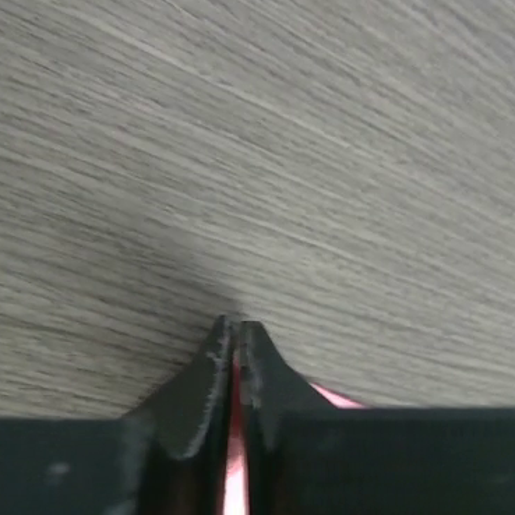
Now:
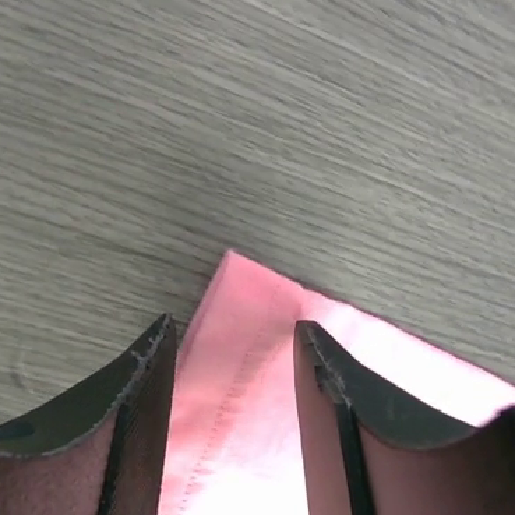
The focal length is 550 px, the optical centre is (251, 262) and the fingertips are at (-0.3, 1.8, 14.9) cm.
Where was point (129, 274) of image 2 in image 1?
[35, 351]
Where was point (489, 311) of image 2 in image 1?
[404, 363]
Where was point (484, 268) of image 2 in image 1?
[400, 322]
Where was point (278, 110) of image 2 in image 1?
[197, 172]
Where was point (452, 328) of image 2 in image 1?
[371, 382]
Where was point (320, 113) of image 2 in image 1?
[240, 175]
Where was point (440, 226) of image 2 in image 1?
[358, 283]
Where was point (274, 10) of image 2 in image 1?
[192, 68]
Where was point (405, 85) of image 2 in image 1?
[323, 145]
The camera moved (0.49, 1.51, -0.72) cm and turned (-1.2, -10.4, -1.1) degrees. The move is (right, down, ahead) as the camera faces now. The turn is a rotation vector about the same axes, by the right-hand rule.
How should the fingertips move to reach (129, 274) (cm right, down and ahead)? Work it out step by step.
Same point in image 1: (35, 351)
Lens distortion: small
Without the rotation = (35, 351) rotated by (1.2, 10.4, 1.1) degrees = (143, 332)
Parallax in y = 332 - 274 = 58 px
Pixels from centre = 332 - 262 = 70 px
Depth = (focal length * move down - pixels from centre * move ahead) / parallax = (550 * 1.51 - 70 * (-0.72)) / 58 = (830.5 - (-50.4)) / 58 = 880.9 / 58 = 15.2 cm
Right of the camera = (x - centre x) * depth / focal length = (129 - 251) * 15.2 / 550 = -3.4 cm
Down from the camera = (y - centre y) * depth / focal length = (274 - 262) * 15.2 / 550 = 0.3 cm
From the fingertips = (right, down, depth) - fingertips = (-3.4, 0.3, 15.2) - (-0.3, 1.8, 14.9) = (-3.1, -1.5, 0.3) cm
Between the fingers? maybe
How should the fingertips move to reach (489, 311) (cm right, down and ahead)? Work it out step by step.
Same point in image 1: (404, 363)
Lens distortion: small
Without the rotation = (404, 363) rotated by (1.2, 10.4, 1.1) degrees = (516, 362)
Parallax in y = 362 - 311 = 51 px
Pixels from centre = 362 - 262 = 100 px
Depth = (focal length * move down - pixels from centre * move ahead) / parallax = (550 * 1.51 - 100 * (-0.72)) / 51 = (830.5 - (-72)) / 51 = 902.5 / 51 = 17.7 cm
Right of the camera = (x - centre x) * depth / focal length = (489 - 251) * 17.7 / 550 = 7.7 cm
Down from the camera = (y - centre y) * depth / focal length = (311 - 262) * 17.7 / 550 = 1.6 cm
From the fingertips = (right, down, depth) - fingertips = (7.7, 1.6, 17.7) - (-0.3, 1.8, 14.9) = (8.0, -0.2, 2.8) cm
Between the fingers? no
